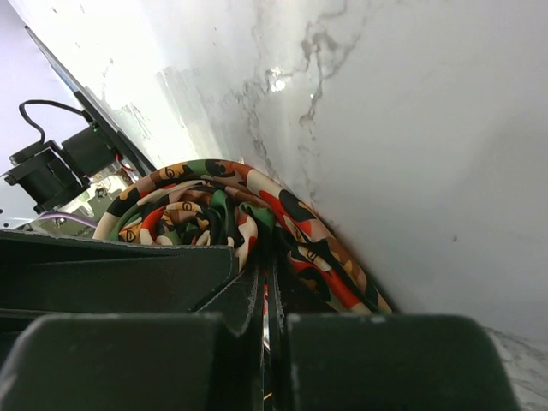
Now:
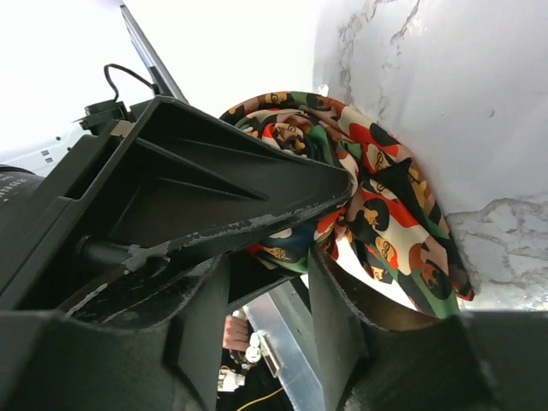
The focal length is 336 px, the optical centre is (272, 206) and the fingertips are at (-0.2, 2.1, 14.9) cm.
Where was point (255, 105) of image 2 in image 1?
[150, 185]
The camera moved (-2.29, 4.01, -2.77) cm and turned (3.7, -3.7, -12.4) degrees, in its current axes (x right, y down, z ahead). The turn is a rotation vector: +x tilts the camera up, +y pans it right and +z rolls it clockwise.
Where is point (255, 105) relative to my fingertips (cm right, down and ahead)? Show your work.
Same point in image 1: (150, 185)
Lens distortion: small
Corrected for the turn = (150, 185) rotated by (-3.7, 3.7, 12.4) degrees = (179, 184)
Disparity in y = 184 − 105 = 79 px
Pixels from centre = 184 − 206 = -22 px
Depth = (focal length × move down − pixels from centre × move ahead) ÷ disparity = (336 × 4.01 − (-22) × (-2.77)) ÷ 79 = (1347.36 − 60.94) ÷ 79 = 1286.42 ÷ 79 = 16.3 cm
Right of the camera = (x − centre x) × depth ÷ focal length = (255 − 272) × 16.3 ÷ 336 = -0.8 cm
Down from the camera = (y − centre y) × depth ÷ focal length = (105 − 206) × 16.3 ÷ 336 = -4.9 cm
Offset = (right, down, depth) − fingertips = (-0.8, -4.9, 16.3) − (-0.2, 2.1, 14.9) = (-0.6, -7.0, 1.4) cm
Would closing now pinch that exact spot? no
